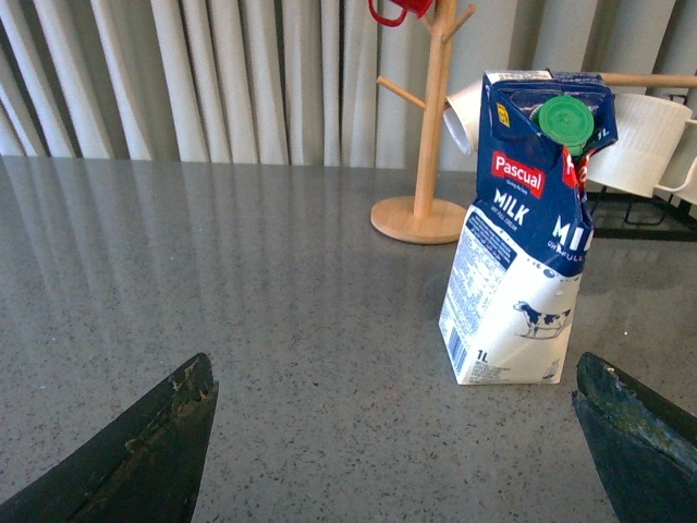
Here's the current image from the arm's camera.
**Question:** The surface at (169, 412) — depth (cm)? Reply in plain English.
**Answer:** The range from the camera to the surface at (169, 412) is 7.7cm.

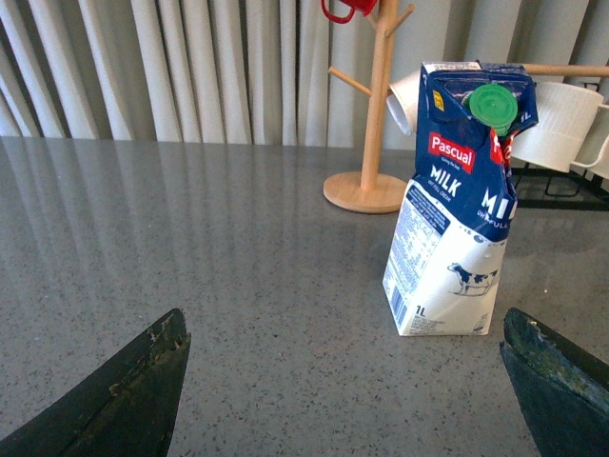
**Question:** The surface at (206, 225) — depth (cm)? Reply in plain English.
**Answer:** The range from the camera to the surface at (206, 225) is 46.5cm.

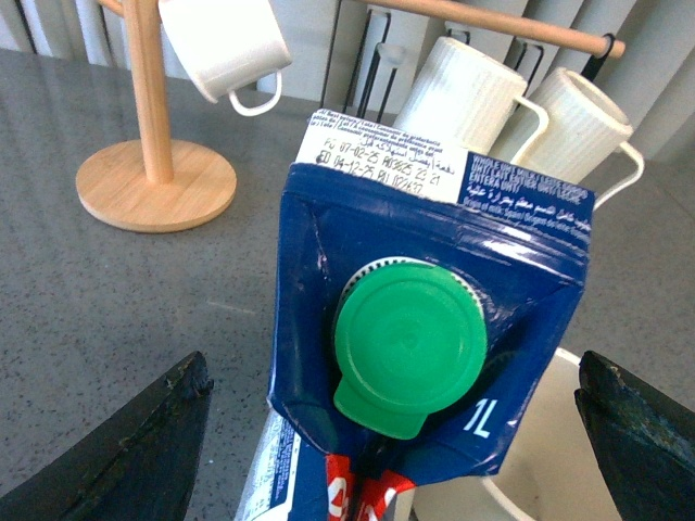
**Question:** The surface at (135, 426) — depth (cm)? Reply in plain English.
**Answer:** The range from the camera to the surface at (135, 426) is 7.3cm.

